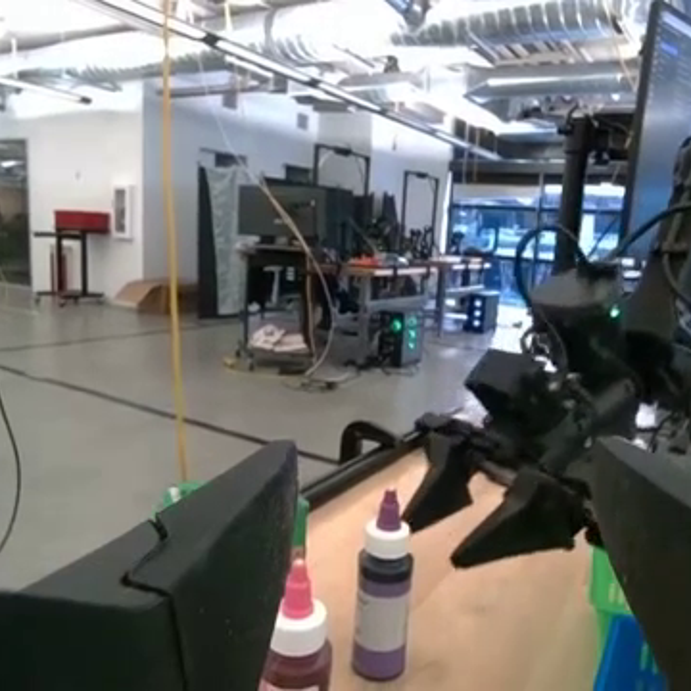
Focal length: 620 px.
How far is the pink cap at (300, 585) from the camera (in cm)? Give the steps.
Actual size ≈ 2.5 cm
Edge pixels: (295, 619), (304, 564)
Apparent size = √((304 - 295)² + (619 - 564)²) = 56 px
Distance = focal length × actual size / apparent size = 620 × 2.5 / 56 = 27.7 cm
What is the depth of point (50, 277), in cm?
638.8
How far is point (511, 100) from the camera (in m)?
5.512
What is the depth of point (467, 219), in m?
5.641
